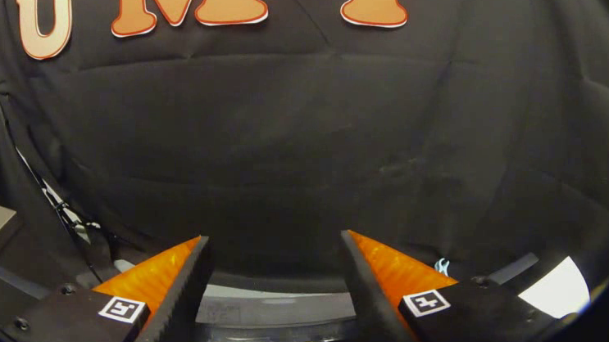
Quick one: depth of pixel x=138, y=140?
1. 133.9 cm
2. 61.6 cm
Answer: 2. 61.6 cm
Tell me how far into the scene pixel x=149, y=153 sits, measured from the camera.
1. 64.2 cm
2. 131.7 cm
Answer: 1. 64.2 cm
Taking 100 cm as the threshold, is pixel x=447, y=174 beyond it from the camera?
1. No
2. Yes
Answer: 1. No
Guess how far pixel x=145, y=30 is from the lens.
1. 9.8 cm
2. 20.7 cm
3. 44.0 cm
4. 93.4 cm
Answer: 3. 44.0 cm
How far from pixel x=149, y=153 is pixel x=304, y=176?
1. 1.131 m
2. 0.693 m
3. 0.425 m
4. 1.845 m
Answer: 3. 0.425 m
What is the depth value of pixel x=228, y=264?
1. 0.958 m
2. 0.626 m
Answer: 1. 0.958 m
